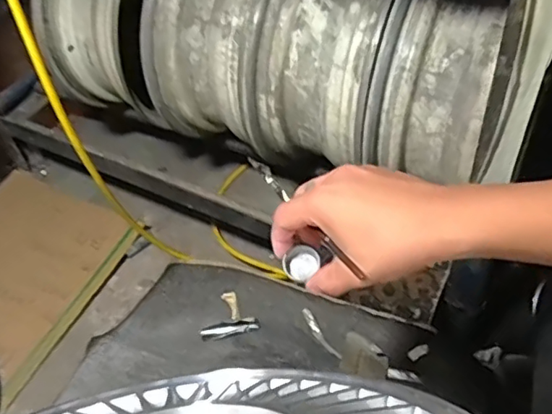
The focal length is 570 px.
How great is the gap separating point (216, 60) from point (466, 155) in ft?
1.225

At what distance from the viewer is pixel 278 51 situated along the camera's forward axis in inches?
29.94

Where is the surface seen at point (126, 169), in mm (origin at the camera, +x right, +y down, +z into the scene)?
(-276, -69, 1052)

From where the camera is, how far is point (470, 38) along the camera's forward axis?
659 millimetres

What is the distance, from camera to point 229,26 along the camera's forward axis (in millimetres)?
789

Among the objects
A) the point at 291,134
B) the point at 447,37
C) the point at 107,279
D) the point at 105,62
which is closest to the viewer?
the point at 447,37

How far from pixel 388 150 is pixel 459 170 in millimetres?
92

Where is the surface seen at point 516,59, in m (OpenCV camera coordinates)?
(0.208, -0.127, 0.485)

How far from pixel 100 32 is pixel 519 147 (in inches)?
26.54

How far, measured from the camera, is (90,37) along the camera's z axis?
0.940 metres

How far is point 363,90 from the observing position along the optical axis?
0.699m

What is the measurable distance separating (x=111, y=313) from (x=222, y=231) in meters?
0.259

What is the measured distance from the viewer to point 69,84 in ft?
3.398

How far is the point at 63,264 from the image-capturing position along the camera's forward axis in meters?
1.097

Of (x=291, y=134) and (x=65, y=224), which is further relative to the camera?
(x=65, y=224)

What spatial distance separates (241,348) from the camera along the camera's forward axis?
28.62 inches

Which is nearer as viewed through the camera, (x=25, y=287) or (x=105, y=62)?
(x=105, y=62)

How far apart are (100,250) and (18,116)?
37.3 cm

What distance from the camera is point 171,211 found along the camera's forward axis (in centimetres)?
116.5

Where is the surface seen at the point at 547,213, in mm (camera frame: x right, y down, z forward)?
(162, 4, 334)

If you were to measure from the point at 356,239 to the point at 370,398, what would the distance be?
0.541 feet

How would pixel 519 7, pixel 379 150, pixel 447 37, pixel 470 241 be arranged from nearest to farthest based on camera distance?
1. pixel 470 241
2. pixel 519 7
3. pixel 447 37
4. pixel 379 150

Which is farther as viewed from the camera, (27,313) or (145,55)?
(27,313)
